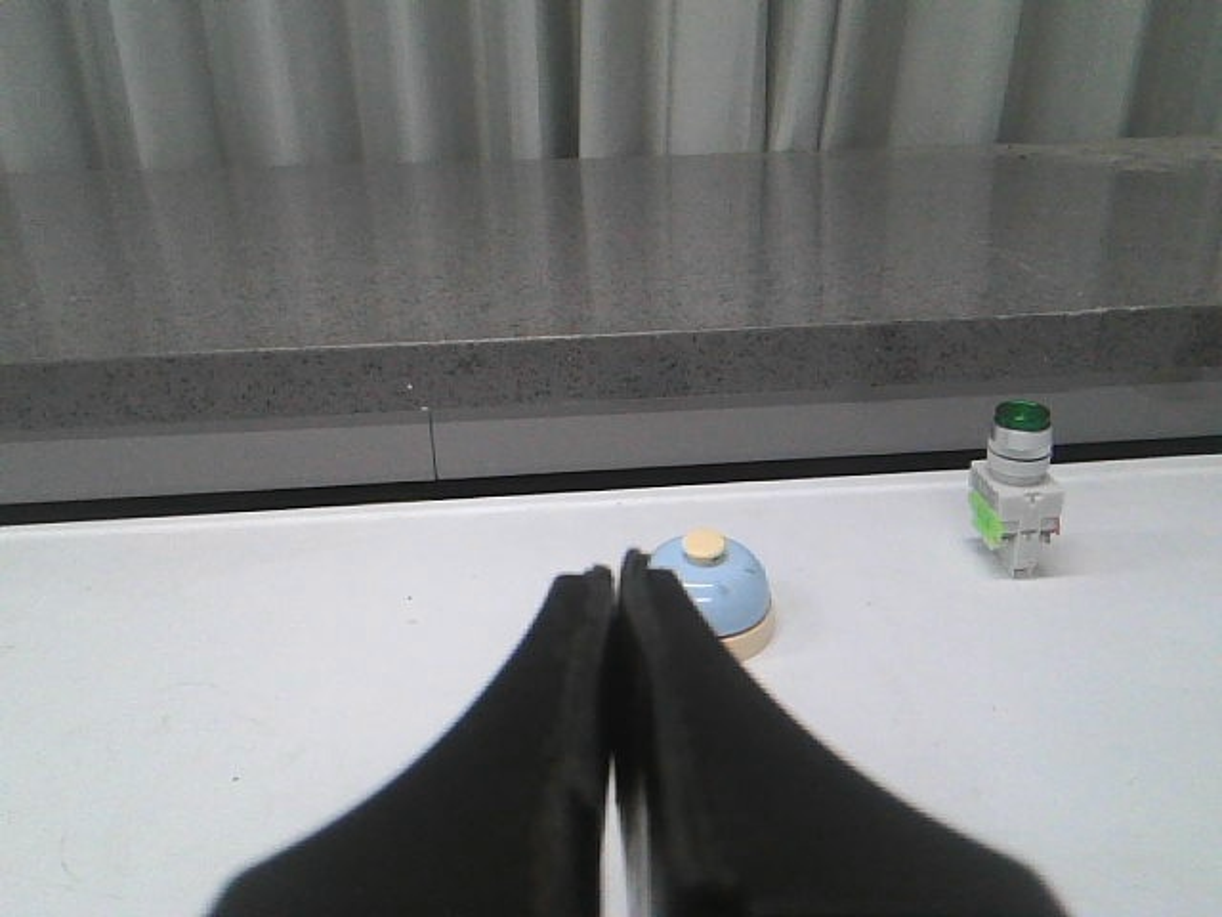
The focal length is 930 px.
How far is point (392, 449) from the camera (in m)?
0.533
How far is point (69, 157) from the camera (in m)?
1.072
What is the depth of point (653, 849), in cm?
7.0
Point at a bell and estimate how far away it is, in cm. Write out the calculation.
Location: (718, 593)
Edges: (682, 537), (773, 635)
Size in pixels = sqrt((773 - 682)^2 + (635 - 537)^2) = 134 px
True size ≈ 5.9 cm
Depth = focal length * true size / size in pixels = 930 * 5.9 / 134 = 40.9 cm
